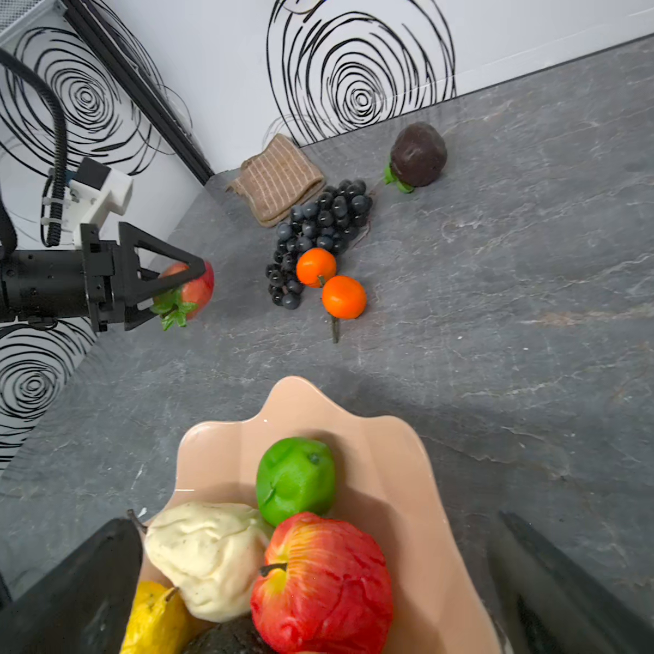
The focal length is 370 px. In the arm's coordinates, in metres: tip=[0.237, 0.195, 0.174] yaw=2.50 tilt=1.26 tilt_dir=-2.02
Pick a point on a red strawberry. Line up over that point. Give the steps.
Red strawberry: pixel (200, 289)
Spot straight below the gripper: (442, 598)
Offset right in the image ~ -0.172 m
Offset up in the image ~ 0.256 m
Image right, in the arm's axes = (cos(yaw), sin(yaw)) = (cos(2.50), sin(2.50)) = (-0.801, 0.598)
Image up, in the arm's axes = (-sin(yaw), cos(yaw)) = (-0.598, -0.801)
Move = offset right * image right + offset up * image up = -0.172 * (-0.801, 0.598) + 0.256 * (-0.598, -0.801) = (-0.015, -0.308) m
Target = tip + move = (0.237, 0.195) + (-0.015, -0.308) = (0.222, -0.113) m
Length of the move = sqrt((-0.015)**2 + (-0.308)**2) = 0.308 m
Lined up before moving (within 0.02 m)? 0.308 >= 0.02, so no
